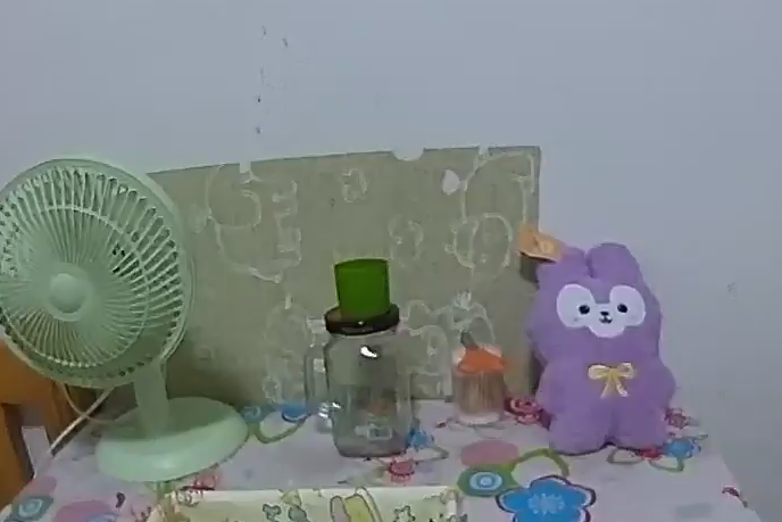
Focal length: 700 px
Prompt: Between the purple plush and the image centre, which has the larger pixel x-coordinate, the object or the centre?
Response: the object

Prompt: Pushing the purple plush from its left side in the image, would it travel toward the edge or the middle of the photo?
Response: the edge

